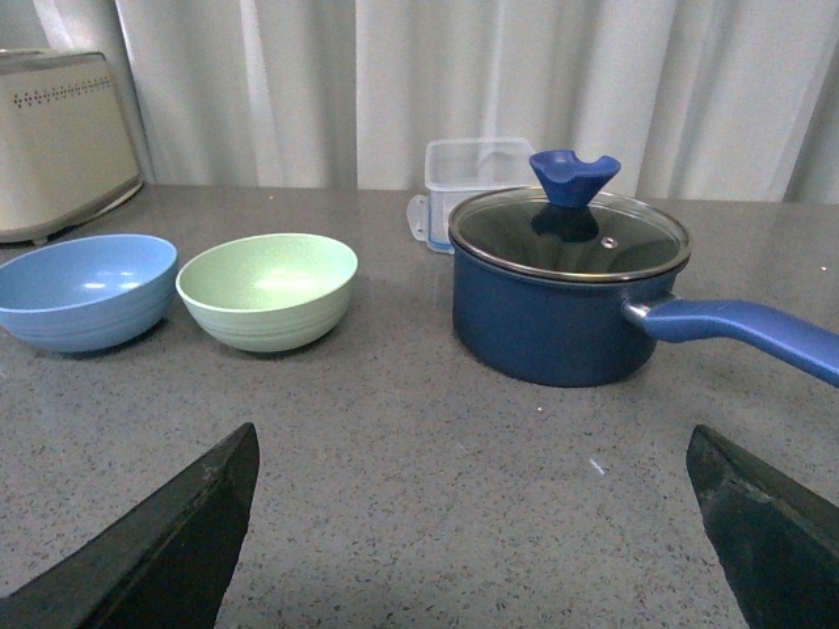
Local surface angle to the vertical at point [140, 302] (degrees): 15°
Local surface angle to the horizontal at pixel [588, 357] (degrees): 85°
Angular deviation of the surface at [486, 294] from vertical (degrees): 5°
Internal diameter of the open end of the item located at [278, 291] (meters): 0.126 m
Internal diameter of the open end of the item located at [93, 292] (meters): 0.125 m
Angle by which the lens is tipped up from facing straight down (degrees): 60°
